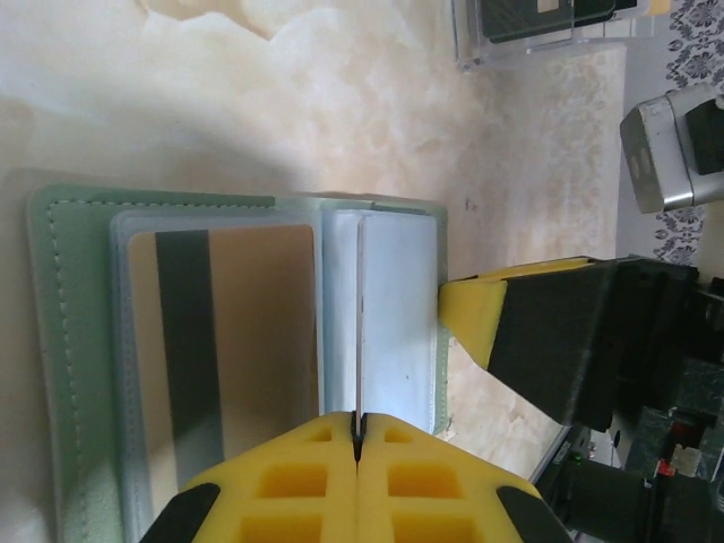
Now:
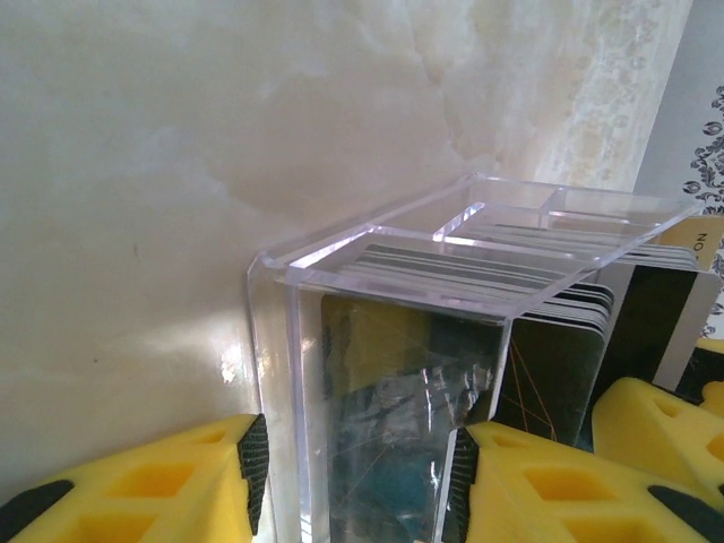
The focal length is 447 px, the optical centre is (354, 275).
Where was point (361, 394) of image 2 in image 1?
out of view
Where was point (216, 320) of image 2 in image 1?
out of view
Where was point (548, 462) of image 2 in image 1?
on the gripper
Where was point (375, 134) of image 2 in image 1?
out of view
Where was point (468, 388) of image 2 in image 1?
out of view
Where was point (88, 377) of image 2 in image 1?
out of view
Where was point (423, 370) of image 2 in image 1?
out of view
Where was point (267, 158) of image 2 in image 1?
out of view
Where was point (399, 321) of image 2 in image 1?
out of view
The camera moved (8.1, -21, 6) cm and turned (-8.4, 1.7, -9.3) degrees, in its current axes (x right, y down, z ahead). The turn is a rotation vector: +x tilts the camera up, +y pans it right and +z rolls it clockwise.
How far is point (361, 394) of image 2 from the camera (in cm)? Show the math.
Same point in image 1: out of view, so can't triangulate
Estimated depth ≈ 9.8 cm
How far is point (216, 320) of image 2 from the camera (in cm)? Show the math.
Same point in image 1: out of view, so can't triangulate
Estimated depth ≈ 8.4 cm
